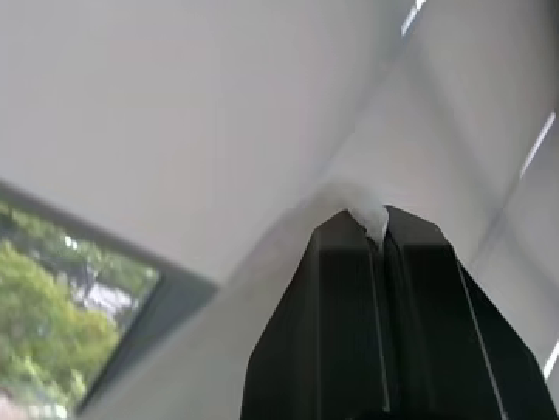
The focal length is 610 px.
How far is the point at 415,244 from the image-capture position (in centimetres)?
8.0

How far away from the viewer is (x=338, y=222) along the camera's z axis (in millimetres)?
91

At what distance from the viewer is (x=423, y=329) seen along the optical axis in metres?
0.067

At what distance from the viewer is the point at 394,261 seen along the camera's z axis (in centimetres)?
7.8

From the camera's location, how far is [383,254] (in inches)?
3.25

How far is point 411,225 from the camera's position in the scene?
86mm

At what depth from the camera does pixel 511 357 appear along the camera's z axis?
6.6 cm
